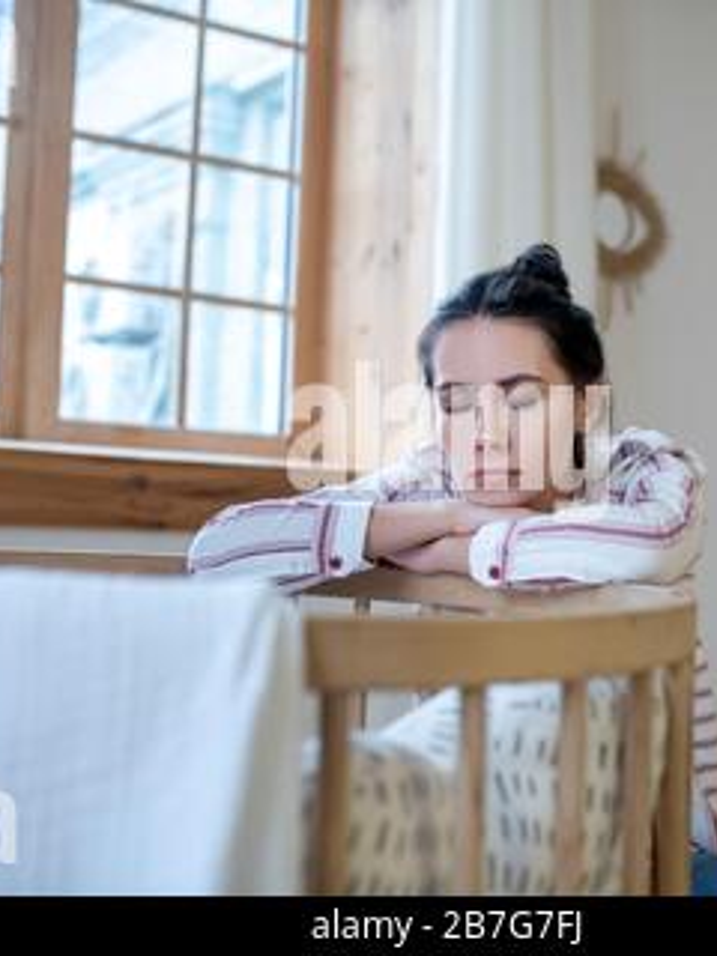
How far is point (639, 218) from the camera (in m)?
2.69
